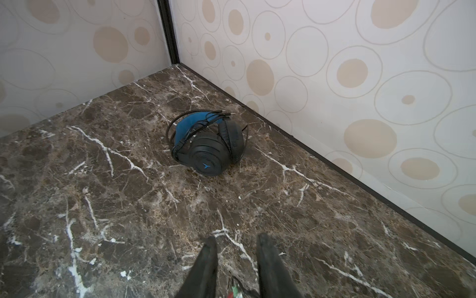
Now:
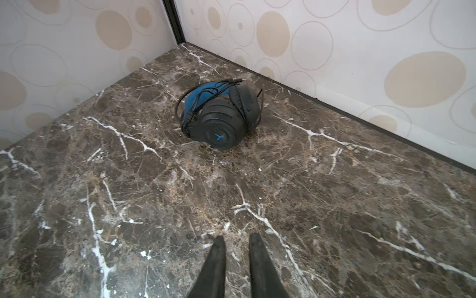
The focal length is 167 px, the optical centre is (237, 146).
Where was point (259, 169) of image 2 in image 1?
[239, 197]
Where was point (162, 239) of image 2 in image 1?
[143, 260]
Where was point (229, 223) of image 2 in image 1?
hidden
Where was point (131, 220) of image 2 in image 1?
[112, 240]
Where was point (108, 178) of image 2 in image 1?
[90, 194]
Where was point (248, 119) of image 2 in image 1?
[234, 153]
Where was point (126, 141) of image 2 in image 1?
[113, 157]
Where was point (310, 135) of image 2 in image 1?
[284, 170]
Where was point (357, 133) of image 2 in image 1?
[321, 172]
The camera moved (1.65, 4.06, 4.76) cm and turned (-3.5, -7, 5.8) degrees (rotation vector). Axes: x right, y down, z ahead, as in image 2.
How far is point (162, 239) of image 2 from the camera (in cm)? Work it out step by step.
In image 1: (143, 260)
Lens distortion: small, but non-square pixels can throw off triangulation
Estimated depth ≈ 29.5 cm
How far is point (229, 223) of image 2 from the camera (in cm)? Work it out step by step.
In image 1: hidden, so can't triangulate
Estimated depth ≈ 30.0 cm
